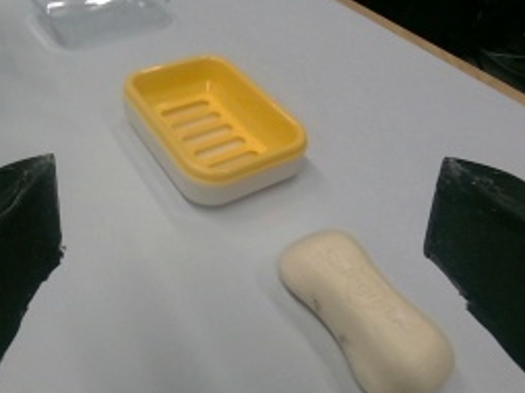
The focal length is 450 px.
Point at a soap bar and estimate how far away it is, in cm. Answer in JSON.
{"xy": [393, 344], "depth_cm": 20.4}
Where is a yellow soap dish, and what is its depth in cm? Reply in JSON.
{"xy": [222, 135], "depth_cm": 33.8}
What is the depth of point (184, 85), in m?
0.368
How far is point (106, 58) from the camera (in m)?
0.428
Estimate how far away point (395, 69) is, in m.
0.454
